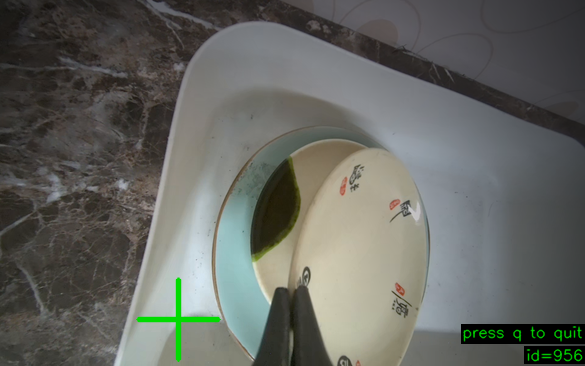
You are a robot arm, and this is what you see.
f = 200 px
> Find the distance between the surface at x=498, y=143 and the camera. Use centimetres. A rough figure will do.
about 21 cm
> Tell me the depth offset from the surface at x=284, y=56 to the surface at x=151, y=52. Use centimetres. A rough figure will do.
about 3 cm
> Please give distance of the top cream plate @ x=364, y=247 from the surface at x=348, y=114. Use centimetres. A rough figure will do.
about 12 cm
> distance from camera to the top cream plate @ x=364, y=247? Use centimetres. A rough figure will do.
about 16 cm
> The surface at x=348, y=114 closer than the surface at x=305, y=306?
no
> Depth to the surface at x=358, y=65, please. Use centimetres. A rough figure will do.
about 14 cm
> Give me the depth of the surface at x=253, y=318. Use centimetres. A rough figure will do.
about 16 cm
